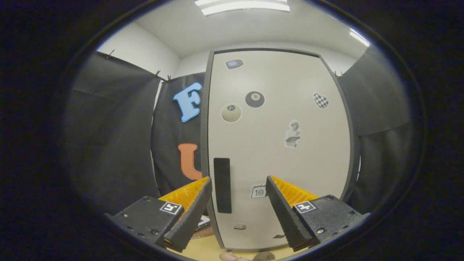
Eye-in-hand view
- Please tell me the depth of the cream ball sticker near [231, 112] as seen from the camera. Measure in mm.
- The cream ball sticker near [231, 112] lies at roughly 243mm from the camera.
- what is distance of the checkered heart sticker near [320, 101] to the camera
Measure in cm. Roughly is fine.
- Measured from the camera, the checkered heart sticker near [320, 101] is 22cm away.
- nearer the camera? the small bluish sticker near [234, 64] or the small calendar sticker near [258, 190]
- The small bluish sticker near [234, 64] and the small calendar sticker near [258, 190] differ in depth, and the closer of them is the small calendar sticker.
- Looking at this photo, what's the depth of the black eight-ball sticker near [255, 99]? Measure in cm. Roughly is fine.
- In this image, the depth of the black eight-ball sticker near [255, 99] is roughly 24cm.
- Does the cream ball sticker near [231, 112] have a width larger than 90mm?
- no
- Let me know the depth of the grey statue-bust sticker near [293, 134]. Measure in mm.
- The camera is separated from the grey statue-bust sticker near [293, 134] by 221mm.
